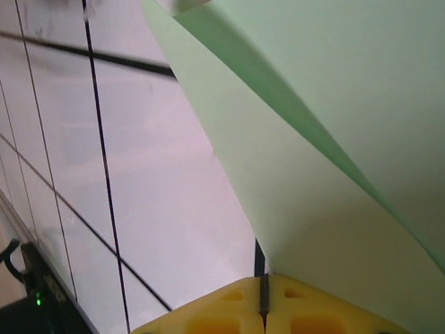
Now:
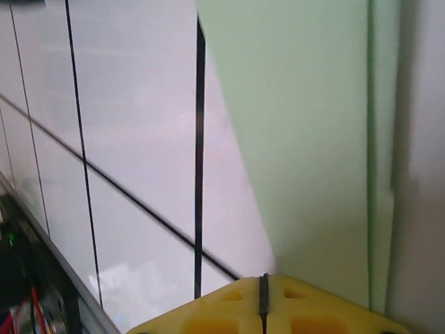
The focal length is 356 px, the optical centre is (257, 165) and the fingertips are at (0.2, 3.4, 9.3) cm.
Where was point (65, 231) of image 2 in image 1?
[89, 283]
